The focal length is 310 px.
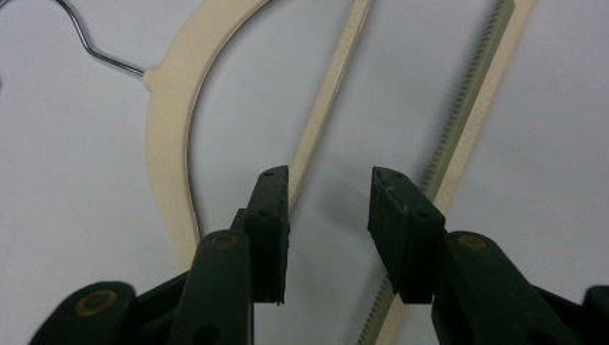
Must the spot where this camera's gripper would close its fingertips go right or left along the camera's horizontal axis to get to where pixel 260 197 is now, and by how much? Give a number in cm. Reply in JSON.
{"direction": "left", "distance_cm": 2.0}

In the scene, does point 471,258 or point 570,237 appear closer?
point 471,258

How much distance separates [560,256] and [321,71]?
12.9 centimetres

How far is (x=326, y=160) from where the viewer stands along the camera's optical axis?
0.429 feet

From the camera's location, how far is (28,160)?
0.135 meters

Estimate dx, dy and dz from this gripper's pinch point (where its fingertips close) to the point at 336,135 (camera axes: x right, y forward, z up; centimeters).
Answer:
(0.5, 1.7, 2.2)

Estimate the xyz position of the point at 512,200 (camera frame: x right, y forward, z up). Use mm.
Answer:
(88, 131, -12)

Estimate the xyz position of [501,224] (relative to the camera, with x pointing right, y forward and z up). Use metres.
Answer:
(0.084, 0.132, -0.023)

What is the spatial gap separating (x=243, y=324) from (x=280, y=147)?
0.296 ft

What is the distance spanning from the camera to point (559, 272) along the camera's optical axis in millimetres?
134

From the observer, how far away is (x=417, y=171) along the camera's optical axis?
13.0 centimetres

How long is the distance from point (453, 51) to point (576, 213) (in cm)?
8.6

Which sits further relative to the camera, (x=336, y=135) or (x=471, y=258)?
(x=336, y=135)

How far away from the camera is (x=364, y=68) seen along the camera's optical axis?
0.412 ft

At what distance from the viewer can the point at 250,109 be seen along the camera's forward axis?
5.08 inches

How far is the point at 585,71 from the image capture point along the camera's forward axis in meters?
0.123

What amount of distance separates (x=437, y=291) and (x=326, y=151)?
0.239 feet

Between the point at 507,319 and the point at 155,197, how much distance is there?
0.129 m

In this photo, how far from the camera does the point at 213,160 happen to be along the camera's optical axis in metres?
0.132

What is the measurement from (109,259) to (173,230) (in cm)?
3.4

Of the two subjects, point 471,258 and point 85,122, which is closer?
point 471,258

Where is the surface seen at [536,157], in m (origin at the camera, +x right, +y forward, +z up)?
(0.096, 0.128, 0.006)

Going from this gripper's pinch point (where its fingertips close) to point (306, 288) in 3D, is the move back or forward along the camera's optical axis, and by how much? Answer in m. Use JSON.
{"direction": "forward", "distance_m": 0.026}

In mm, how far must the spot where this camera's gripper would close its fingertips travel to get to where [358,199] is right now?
25

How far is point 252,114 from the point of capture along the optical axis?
0.424 ft
